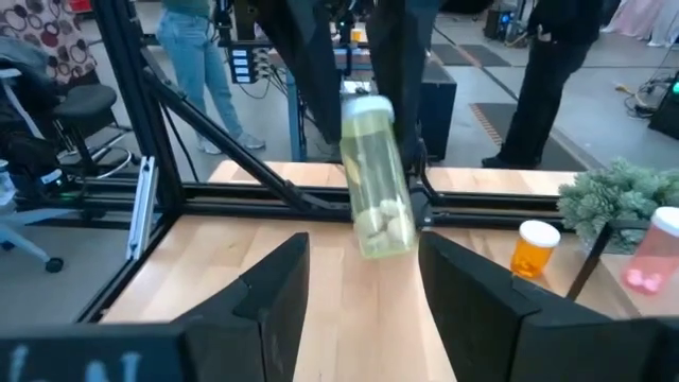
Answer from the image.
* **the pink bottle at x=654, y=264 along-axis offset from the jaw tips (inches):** 4.4
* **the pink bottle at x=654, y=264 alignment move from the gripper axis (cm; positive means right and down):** [21.2, 8.0]
